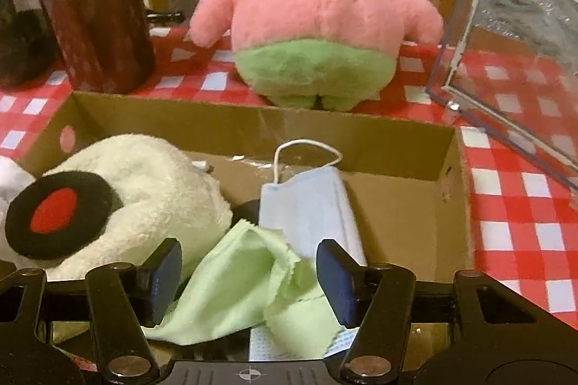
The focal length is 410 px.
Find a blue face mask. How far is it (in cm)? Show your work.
Position in the image: (309, 203)
Edge pixels: (259, 218), (347, 197)
Span in the image = √((347 − 259)² + (218 − 197)²) = 90 px
Actual span ≈ 6.4 cm
Distance from the camera = focal length × actual span / span in the image = 410 × 6.4 / 90 = 29.2 cm
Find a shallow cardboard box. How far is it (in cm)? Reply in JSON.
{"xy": [414, 144], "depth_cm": 30.3}
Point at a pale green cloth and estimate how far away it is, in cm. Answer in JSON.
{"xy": [250, 279], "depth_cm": 20.0}
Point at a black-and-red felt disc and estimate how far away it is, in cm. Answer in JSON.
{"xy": [58, 211], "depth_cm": 24.6}
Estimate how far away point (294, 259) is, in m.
0.188
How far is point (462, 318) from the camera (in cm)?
7.2
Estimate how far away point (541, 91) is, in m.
0.298
